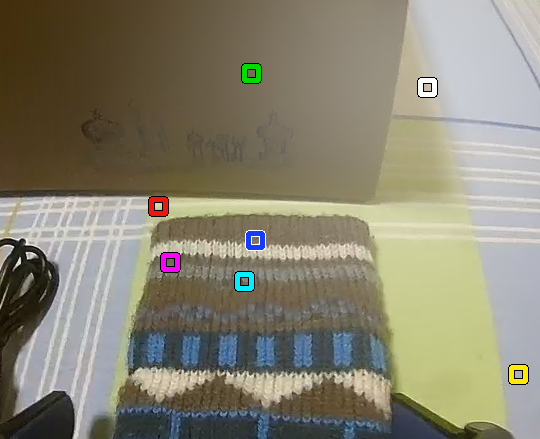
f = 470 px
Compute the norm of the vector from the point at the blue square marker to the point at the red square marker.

6.3 cm

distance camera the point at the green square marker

15.5 cm

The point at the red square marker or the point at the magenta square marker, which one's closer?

the point at the magenta square marker

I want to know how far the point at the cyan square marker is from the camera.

15.8 cm

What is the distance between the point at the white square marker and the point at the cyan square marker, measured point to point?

16.6 cm

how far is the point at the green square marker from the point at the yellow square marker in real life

14.4 cm

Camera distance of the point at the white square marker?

25.1 cm

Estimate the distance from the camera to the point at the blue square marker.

17.0 cm

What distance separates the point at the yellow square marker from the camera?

15.4 cm

